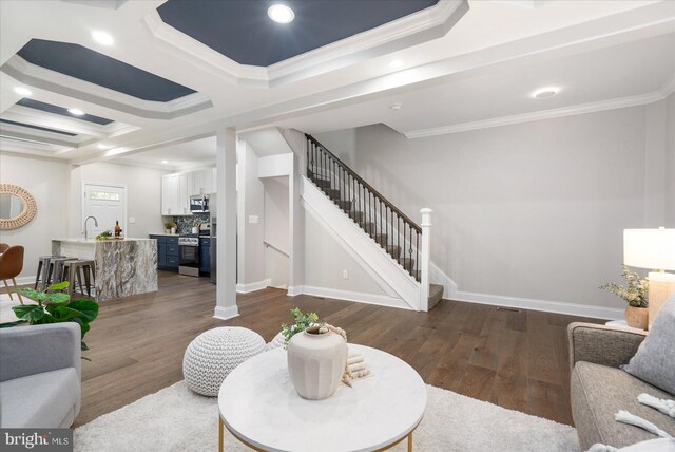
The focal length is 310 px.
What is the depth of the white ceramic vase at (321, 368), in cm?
132.5
